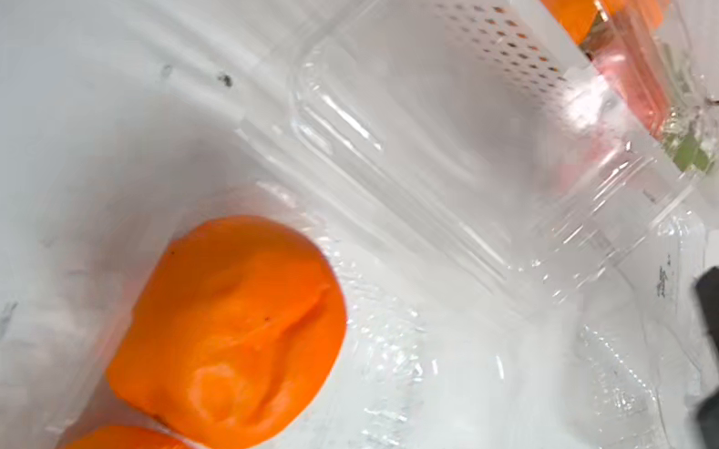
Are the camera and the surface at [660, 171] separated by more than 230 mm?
yes
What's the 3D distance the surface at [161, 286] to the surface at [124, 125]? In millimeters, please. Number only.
67
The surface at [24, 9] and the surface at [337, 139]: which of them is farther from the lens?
surface at [337, 139]
